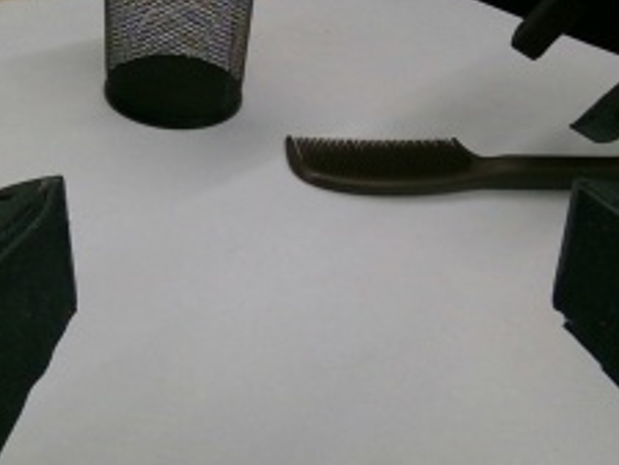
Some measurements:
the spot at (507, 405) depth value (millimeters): 232
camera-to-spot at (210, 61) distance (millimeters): 315
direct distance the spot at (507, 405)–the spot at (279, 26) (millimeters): 352
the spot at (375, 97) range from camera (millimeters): 410
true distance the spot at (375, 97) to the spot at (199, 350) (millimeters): 247
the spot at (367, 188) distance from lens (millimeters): 318
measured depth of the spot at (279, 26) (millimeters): 477
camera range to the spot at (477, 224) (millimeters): 318
